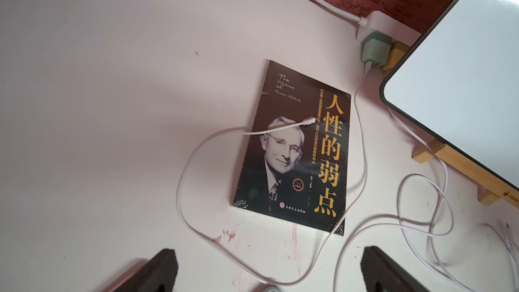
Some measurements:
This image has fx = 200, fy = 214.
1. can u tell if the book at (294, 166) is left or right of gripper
Right
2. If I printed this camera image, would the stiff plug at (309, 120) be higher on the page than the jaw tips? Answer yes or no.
Yes
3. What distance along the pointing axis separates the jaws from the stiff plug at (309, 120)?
Approximately 19.8 centimetres
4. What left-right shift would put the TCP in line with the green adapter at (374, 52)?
Right by 19.3 centimetres
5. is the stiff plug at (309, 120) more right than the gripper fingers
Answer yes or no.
Yes
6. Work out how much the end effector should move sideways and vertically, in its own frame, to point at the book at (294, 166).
Right by 3.2 centimetres, down by 5.0 centimetres
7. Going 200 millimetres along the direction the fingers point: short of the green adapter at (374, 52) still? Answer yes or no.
Yes
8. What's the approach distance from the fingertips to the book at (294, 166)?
Approximately 15.4 centimetres
